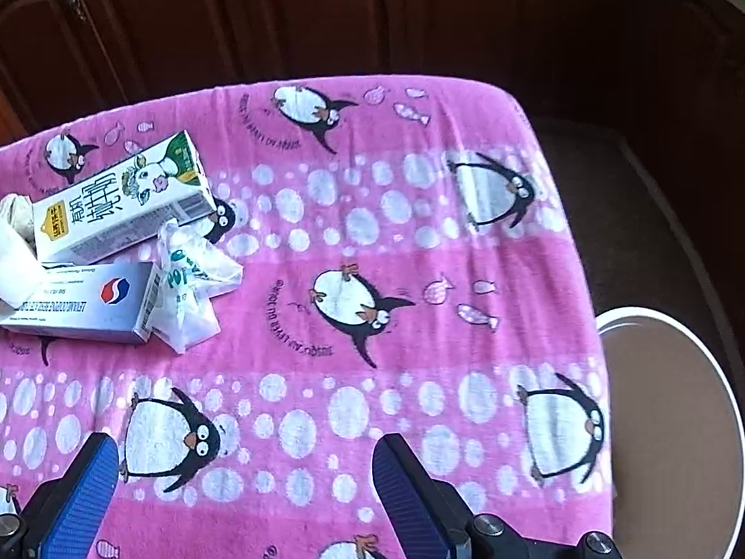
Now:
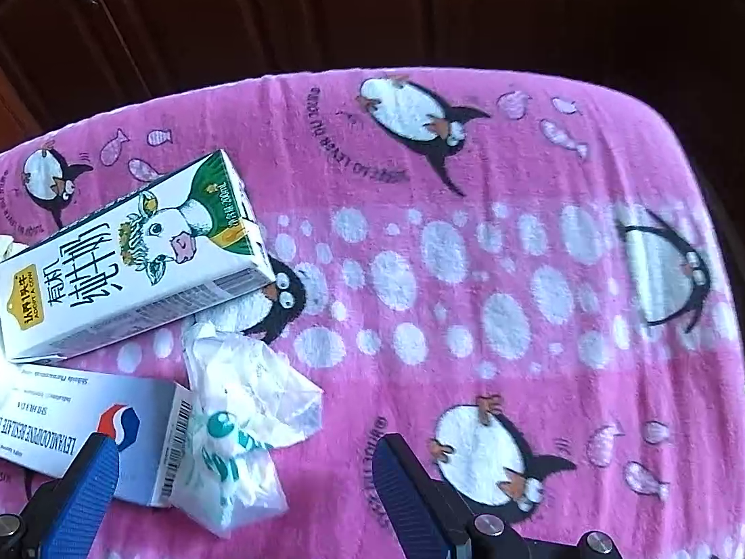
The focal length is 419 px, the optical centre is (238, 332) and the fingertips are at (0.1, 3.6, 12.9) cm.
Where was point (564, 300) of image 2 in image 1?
[404, 209]
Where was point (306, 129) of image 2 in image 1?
[238, 120]
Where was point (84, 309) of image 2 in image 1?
[96, 223]
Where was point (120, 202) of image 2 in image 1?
[121, 161]
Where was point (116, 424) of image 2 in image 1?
[113, 289]
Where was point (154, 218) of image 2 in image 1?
[143, 168]
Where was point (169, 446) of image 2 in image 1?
[147, 299]
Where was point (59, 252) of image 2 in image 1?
[80, 191]
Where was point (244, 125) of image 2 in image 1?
[200, 118]
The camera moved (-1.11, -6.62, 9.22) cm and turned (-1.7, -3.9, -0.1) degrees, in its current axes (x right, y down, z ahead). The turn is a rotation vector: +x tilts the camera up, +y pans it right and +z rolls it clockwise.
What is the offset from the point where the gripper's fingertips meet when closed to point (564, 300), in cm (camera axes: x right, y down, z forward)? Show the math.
Match in image 1: (404, 209)
Lens distortion: too large to triangulate
Estimated depth ≈ 12.3 cm
Right of the camera ≈ 12.4 cm
Down from the camera ≈ -1.2 cm
Offset = (right, down, depth) - fingertips = (12.4, -1.2, 12.3) - (0.1, 3.6, 12.9) = (12.3, -4.8, -0.6) cm
Is that point where the fingertips would close? no
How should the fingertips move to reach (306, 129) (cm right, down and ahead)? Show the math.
Match in image 1: (238, 120)
Lens distortion: too large to triangulate
Estimated depth ≈ 16.3 cm
Right of the camera ≈ 2.9 cm
Down from the camera ≈ -8.7 cm
Offset = (right, down, depth) - fingertips = (2.9, -8.7, 16.3) - (0.1, 3.6, 12.9) = (2.8, -12.3, 3.4) cm
Is that point where the fingertips would close? no
